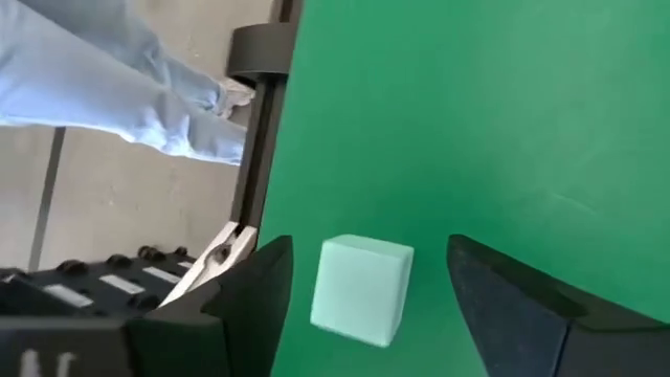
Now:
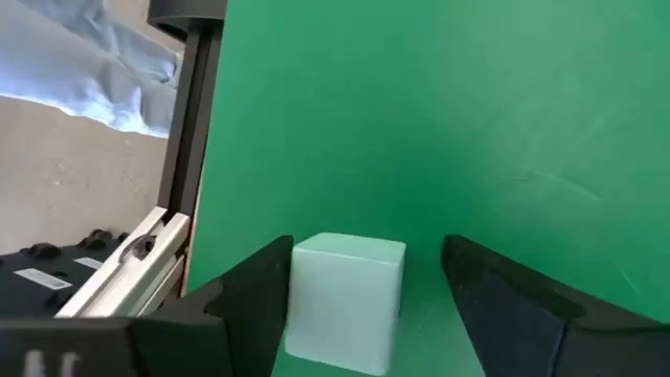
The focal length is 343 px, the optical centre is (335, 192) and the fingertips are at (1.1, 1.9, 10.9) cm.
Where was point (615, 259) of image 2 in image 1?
[613, 266]
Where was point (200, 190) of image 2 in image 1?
[265, 207]
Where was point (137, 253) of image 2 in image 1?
[216, 259]
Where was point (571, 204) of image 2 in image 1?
[572, 219]
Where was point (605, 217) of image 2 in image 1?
[603, 230]
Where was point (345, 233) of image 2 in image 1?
[366, 236]
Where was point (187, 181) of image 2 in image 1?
[255, 201]
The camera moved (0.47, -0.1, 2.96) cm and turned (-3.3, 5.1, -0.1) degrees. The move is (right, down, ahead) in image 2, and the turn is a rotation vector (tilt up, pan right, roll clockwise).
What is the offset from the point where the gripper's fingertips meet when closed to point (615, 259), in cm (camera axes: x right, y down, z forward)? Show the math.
In image 1: (613, 266)
Lens distortion: small
Without the rotation = (613, 266) rotated by (3.3, -5.1, 0.1) degrees = (563, 242)
Parallax in x = 563 - 615 = -52 px
Pixels from centre = 563 - 335 = 228 px
Depth = (focal length · move right - pixels from centre · move ahead) / parallax = (343 · 0.47 - 228 · 2.96) / (-52) = (161.21 - 674.88) / (-52) = -513.67 / (-52) = 9.9 cm
Right of the camera ≈ 8.2 cm
Down from the camera ≈ 2.0 cm
Offset = (right, down, depth) - fingertips = (8.2, 2.0, 9.9) - (1.1, 1.9, 10.9) = (7.1, 0.1, -1.0) cm
Between the fingers? no
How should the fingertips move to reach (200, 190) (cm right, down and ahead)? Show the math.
In image 1: (265, 207)
Lens distortion: small
Without the rotation = (265, 207) rotated by (3.3, -5.1, 0.1) degrees = (233, 187)
Parallax in x = 233 - 200 = 33 px
Pixels from centre = 233 - 335 = -102 px
Depth = (focal length · move right - pixels from centre · move ahead) / parallax = (343 · 0.47 - (-102) · 2.96) / 33 = (161.21 - (-301.92)) / 33 = 463.13 / 33 = 14.0 cm
Right of the camera = (x - centre x) · depth / focal length = (200 - 335) · 14.0 / 343 = -5.5 cm
Down from the camera = (y - centre y) · depth / focal length = (190 - 192) · 14.0 / 343 = -0.1 cm
Offset = (right, down, depth) - fingertips = (-5.5, -0.1, 14.0) - (1.1, 1.9, 10.9) = (-6.6, -2.0, 3.1) cm
Between the fingers? no
